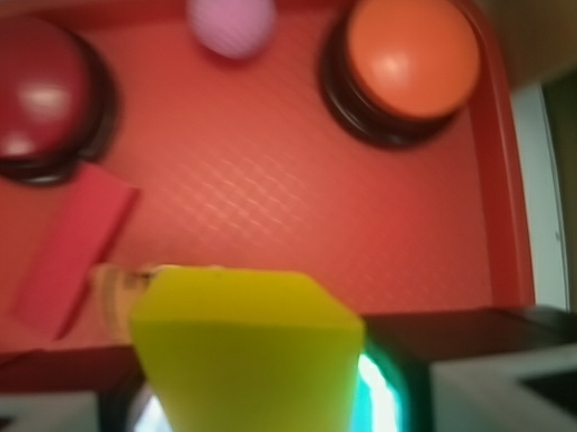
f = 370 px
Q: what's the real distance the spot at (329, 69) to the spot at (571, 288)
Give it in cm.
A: 21.0
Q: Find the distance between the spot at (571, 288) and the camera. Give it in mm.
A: 237
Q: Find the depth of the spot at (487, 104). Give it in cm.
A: 22.0
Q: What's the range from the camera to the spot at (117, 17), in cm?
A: 19.4
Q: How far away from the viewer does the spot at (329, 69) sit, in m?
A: 0.203
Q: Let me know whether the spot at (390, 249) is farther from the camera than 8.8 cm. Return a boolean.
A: True
